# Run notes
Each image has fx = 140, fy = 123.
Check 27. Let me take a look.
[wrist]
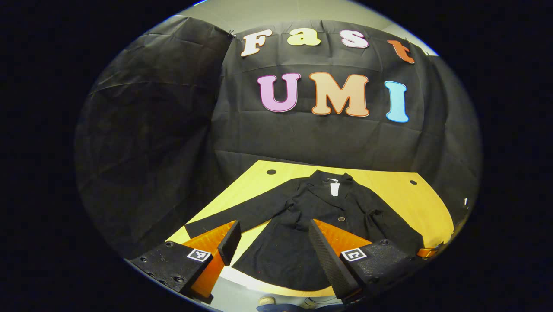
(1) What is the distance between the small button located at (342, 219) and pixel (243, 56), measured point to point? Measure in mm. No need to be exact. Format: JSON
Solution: {"value_mm": 1246}
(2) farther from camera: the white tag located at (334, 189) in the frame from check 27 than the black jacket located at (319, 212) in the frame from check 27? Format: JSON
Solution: {"value": true}
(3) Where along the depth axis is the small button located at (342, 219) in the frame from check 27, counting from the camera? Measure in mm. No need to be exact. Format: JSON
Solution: {"value_mm": 340}
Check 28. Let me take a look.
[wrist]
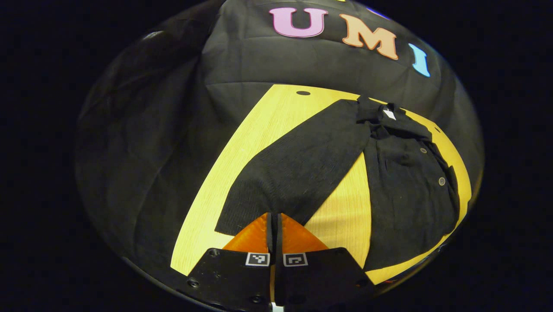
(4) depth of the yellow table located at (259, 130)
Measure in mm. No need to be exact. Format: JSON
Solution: {"value_mm": 265}
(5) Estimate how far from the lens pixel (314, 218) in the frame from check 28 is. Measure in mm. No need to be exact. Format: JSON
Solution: {"value_mm": 138}
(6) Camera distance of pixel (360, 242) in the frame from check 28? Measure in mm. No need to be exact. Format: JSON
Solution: {"value_mm": 105}
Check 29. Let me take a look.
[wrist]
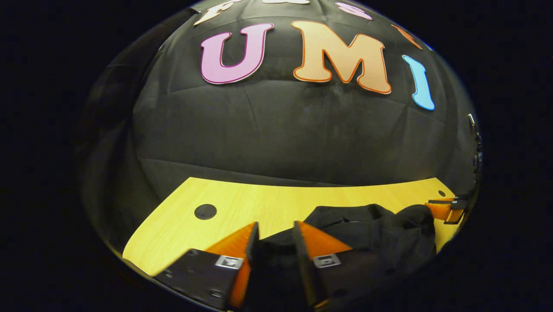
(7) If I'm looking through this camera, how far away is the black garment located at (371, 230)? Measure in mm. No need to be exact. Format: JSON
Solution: {"value_mm": 169}
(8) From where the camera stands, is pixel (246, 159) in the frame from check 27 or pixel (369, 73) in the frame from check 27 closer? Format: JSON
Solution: {"value": "pixel (369, 73) in the frame from check 27"}
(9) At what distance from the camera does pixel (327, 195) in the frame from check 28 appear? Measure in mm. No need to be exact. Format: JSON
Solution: {"value_mm": 157}
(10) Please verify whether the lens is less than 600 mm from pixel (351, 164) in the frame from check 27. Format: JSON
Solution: {"value": false}
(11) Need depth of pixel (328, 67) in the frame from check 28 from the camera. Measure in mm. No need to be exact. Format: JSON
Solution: {"value_mm": 500}
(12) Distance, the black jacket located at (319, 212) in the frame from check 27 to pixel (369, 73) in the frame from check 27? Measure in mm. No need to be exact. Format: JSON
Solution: {"value_mm": 865}
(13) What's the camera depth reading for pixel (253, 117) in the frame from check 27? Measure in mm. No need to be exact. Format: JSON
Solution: {"value_mm": 885}
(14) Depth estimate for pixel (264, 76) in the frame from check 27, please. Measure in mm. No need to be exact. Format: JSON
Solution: {"value_mm": 760}
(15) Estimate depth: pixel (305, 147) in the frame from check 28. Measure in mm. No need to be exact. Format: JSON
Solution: {"value_mm": 219}
